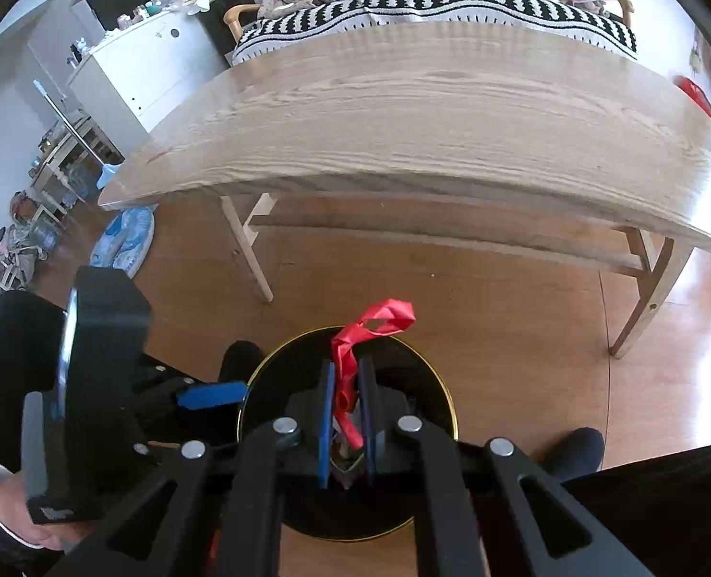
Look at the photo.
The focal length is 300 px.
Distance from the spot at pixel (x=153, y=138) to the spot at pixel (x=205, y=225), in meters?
0.556 meters
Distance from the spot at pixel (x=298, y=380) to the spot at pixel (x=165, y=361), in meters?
0.566 meters
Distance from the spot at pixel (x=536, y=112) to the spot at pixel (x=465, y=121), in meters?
0.068 meters
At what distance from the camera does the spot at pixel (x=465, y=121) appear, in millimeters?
176 millimeters
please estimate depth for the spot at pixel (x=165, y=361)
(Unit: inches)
27.2 inches
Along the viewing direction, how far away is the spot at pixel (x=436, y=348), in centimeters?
54.0 centimeters
